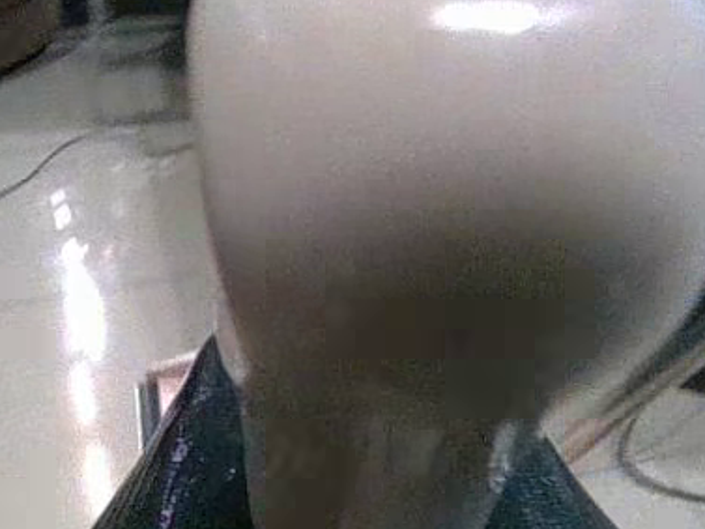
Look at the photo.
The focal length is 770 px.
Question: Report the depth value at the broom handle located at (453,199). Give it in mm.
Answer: 56 millimetres

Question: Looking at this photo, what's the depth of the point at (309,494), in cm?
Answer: 5.6 centimetres

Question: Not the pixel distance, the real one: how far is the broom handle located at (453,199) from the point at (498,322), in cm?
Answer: 1.0 centimetres

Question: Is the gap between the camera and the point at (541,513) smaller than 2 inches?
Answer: No

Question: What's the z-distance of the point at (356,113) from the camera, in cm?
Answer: 5.7 centimetres

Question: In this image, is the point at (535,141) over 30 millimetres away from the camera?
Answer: Yes

